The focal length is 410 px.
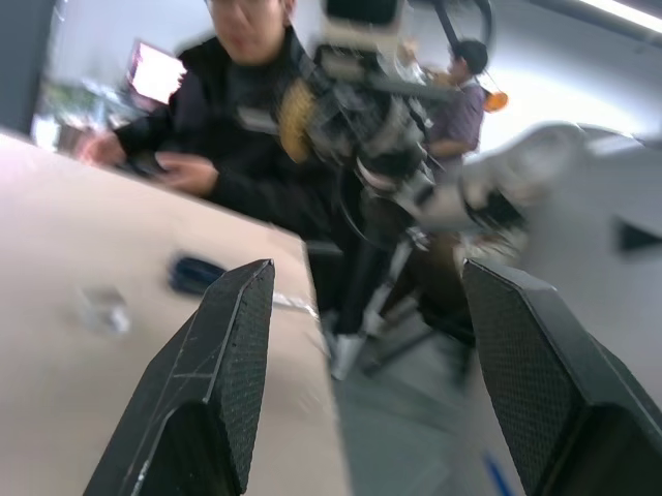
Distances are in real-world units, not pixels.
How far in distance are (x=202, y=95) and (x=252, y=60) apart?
135 millimetres

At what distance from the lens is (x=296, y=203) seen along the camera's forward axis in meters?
0.862

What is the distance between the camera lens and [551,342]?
2.56 inches

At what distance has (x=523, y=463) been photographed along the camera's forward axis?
0.073 metres

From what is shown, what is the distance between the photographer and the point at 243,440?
0.069 metres

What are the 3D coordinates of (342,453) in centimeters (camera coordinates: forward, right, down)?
(30.5, 0.8, 15.6)

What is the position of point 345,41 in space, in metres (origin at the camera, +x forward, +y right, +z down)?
(0.248, 0.009, -0.126)

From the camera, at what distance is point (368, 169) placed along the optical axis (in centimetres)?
34.3

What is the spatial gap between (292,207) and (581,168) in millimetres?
629

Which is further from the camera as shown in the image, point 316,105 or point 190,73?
point 190,73

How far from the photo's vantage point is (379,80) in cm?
25.2

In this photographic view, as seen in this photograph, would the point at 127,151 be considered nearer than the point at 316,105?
No

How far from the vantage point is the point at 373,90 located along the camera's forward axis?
0.842 feet

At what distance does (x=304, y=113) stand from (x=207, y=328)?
23.3 centimetres

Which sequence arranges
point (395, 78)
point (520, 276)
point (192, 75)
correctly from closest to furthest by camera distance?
1. point (520, 276)
2. point (395, 78)
3. point (192, 75)

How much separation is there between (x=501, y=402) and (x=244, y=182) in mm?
800

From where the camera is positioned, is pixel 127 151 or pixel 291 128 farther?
pixel 127 151

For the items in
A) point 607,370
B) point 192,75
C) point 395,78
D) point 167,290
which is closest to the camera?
point 607,370

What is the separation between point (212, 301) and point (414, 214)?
0.343 metres

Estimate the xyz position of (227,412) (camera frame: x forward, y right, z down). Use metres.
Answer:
(0.062, -0.016, 0.026)

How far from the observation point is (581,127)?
0.294 m

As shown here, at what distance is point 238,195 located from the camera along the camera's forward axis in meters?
0.828
